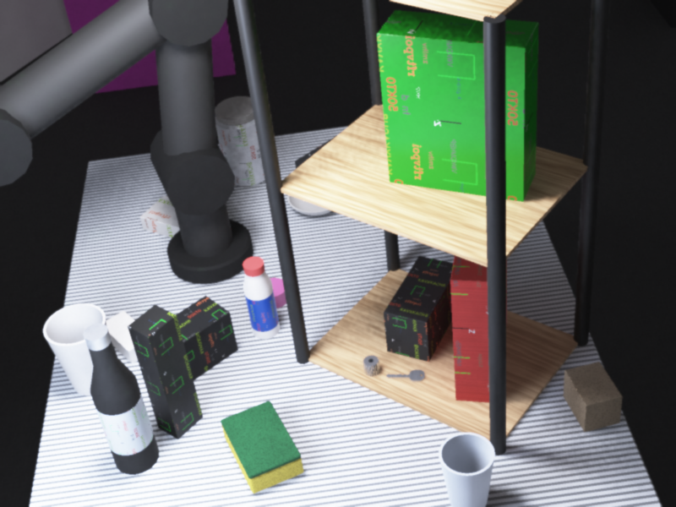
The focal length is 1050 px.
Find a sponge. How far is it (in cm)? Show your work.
Pixel: (262, 446)
Edges: (235, 459), (288, 433)
Apparent size = sqrt((288 - 235)^2 + (459 - 433)^2) = 59 px
Physical size ≈ 7.7 cm
Distance from the camera = focal length * physical size / apparent size = 1050 * 7.7 / 59 = 137.0 cm
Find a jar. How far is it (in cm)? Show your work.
Pixel: (239, 140)
Edges: (230, 98), (246, 186)
Apparent size = sqrt((246 - 230)^2 + (186 - 98)^2) = 89 px
Physical size ≈ 15.8 cm
Distance from the camera = focal length * physical size / apparent size = 1050 * 15.8 / 89 = 186.4 cm
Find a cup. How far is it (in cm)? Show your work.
Pixel: (467, 460)
Edges: (442, 469), (492, 469)
Apparent size = 492 - 442 = 50 px
Physical size ≈ 5.8 cm
Distance from the camera = focal length * physical size / apparent size = 1050 * 5.8 / 50 = 121.8 cm
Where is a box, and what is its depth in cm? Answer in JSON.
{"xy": [452, 102], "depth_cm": 120.9}
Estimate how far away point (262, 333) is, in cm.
156.3
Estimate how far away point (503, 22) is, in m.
0.978
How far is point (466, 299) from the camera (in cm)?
130.8
